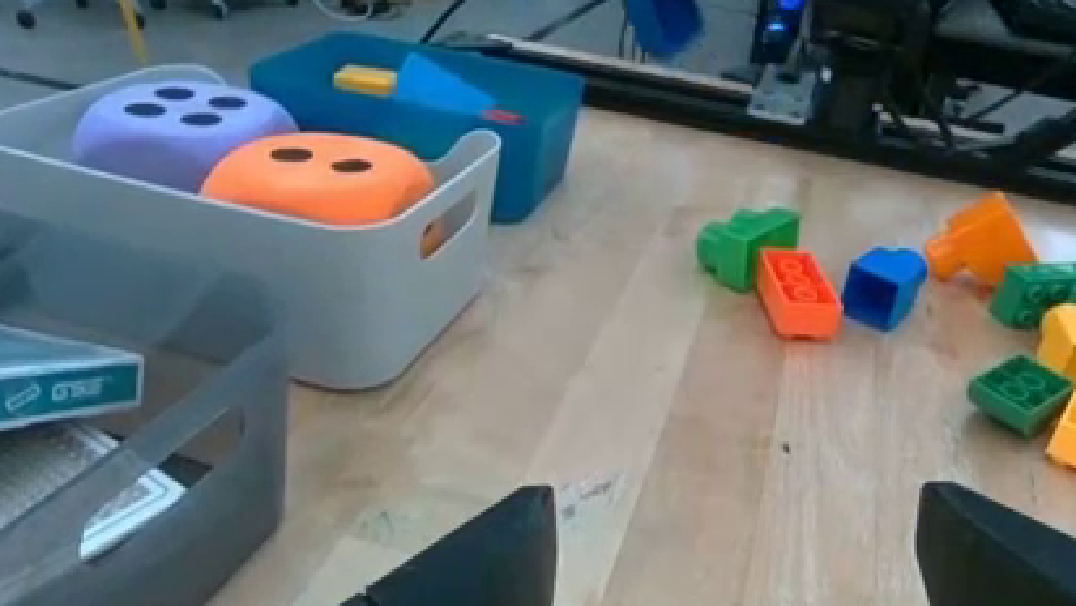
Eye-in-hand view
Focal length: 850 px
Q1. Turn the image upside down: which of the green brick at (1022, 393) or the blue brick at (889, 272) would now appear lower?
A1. The blue brick

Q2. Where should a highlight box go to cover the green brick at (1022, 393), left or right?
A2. Right

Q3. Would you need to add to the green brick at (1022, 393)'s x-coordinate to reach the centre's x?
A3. No

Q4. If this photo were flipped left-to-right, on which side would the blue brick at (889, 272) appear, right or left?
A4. Left

